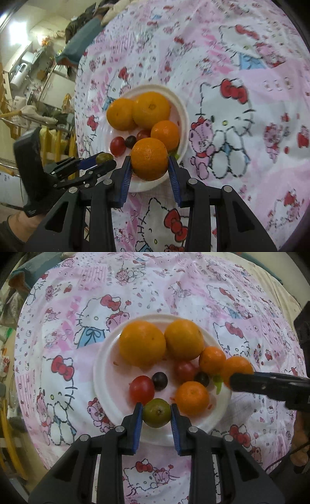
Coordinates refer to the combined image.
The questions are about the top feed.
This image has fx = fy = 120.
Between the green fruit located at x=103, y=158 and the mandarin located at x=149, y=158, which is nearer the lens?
mandarin
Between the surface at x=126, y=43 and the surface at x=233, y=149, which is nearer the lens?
surface at x=233, y=149
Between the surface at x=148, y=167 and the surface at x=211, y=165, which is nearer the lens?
surface at x=148, y=167
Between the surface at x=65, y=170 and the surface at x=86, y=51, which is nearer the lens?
surface at x=65, y=170
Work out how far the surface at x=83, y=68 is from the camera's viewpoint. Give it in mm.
380
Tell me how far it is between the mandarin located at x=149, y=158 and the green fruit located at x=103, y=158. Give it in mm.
111
